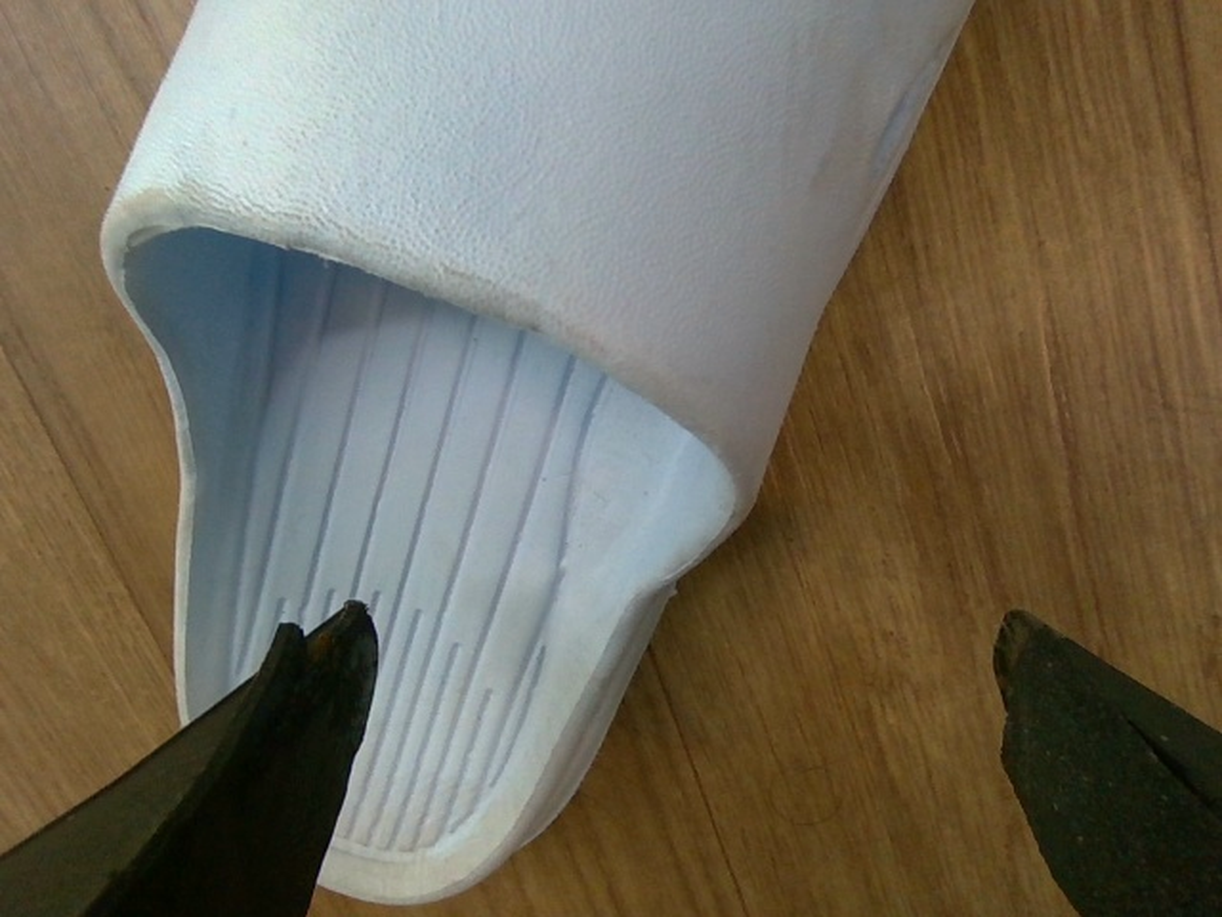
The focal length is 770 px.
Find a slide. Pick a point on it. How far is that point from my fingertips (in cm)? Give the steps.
Where the fingertips would meet: at (677, 628), depth ≈ 10.2 cm
Slide: at (573, 174), depth ≈ 7.1 cm
Forward = object depth − fingertip depth = 7.1 − 10.2 = -3.1 cm
Right of the fingertips ≈ -1.2 cm
Down from the fingertips ≈ -4.9 cm
Straight-line distance = √(forward² + right² + down²) = √((-3.1)² + (-1.2)² + (-4.9)²) = 5.9 cm
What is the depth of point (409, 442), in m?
0.13
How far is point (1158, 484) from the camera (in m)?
0.12
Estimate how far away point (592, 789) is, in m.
0.16
